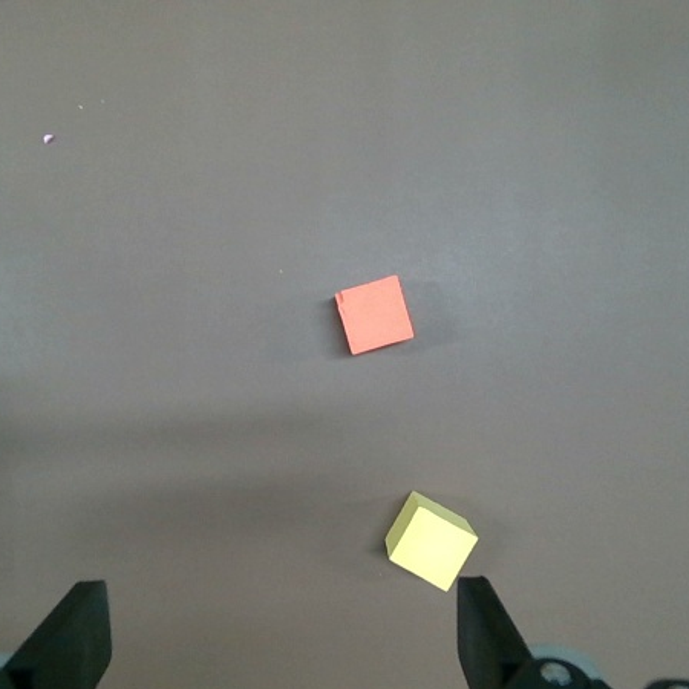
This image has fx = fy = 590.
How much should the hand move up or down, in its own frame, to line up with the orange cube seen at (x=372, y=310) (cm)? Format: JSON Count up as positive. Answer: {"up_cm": 7.0}
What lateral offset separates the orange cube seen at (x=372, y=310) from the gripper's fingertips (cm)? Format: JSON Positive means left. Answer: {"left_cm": -5.9}
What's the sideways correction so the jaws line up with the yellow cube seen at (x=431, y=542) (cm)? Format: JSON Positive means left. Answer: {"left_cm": -11.5}
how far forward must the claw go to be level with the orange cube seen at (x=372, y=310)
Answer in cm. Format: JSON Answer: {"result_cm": 38.4}
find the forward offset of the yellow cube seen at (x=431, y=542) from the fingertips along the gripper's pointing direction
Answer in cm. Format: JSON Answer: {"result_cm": 37.4}
